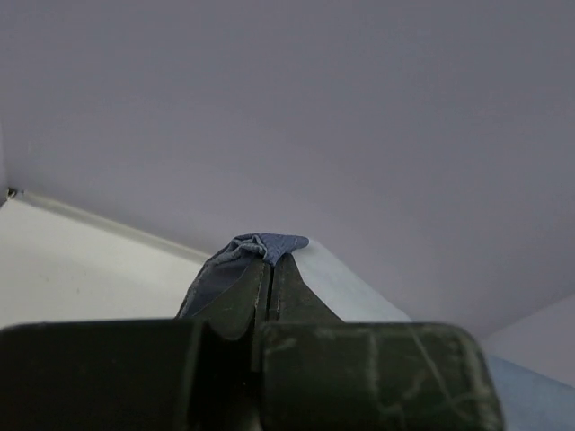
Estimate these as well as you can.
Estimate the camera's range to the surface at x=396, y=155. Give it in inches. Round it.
23 inches
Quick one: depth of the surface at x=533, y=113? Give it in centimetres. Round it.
51 centimetres
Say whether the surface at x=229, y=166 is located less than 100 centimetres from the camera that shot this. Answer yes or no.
yes
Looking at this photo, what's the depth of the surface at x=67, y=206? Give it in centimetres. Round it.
69 centimetres
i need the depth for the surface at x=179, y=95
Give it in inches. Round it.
21 inches
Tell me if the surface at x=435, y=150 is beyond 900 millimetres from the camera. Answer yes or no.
no
